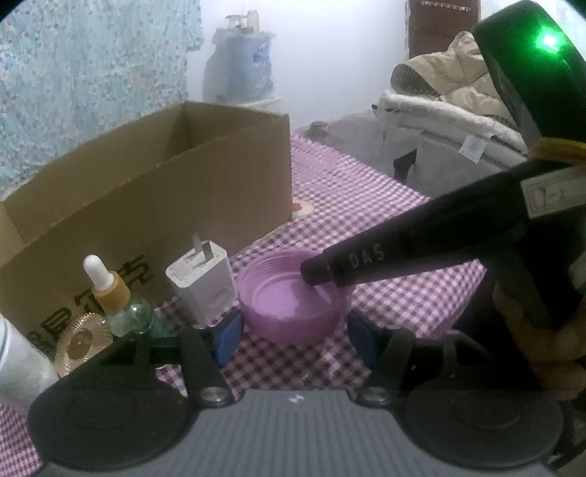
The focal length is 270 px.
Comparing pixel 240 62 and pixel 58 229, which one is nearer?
pixel 58 229

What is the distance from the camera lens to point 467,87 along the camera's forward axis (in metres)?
0.52

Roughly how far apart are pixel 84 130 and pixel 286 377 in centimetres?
152.4

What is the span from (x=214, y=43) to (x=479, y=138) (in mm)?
1508

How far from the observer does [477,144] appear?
0.49 m

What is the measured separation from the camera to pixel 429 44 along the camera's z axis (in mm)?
2017

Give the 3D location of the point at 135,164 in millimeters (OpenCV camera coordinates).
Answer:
(-226, -130, 335)

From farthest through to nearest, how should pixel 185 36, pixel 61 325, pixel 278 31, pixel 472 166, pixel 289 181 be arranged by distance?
pixel 278 31, pixel 185 36, pixel 472 166, pixel 289 181, pixel 61 325

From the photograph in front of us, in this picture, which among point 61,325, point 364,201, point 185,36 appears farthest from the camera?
point 185,36

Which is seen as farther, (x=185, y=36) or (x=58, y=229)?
(x=185, y=36)

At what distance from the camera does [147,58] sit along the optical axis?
1.03m

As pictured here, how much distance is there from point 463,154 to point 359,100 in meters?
2.06

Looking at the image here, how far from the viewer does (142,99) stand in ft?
3.77

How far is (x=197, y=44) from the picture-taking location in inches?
45.39

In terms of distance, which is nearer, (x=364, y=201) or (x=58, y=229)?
(x=58, y=229)

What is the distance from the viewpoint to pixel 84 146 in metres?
0.26

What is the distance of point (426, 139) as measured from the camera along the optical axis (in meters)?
0.61

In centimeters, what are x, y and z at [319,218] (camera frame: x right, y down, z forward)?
(3.4, -4.2, 32.8)

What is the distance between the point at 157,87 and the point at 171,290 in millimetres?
1467

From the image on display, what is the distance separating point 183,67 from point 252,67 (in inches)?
15.80

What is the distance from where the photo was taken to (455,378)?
6.1 centimetres

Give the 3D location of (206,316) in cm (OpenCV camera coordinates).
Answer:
(-7.1, 5.3, 21.8)

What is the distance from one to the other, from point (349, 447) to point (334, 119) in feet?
7.98
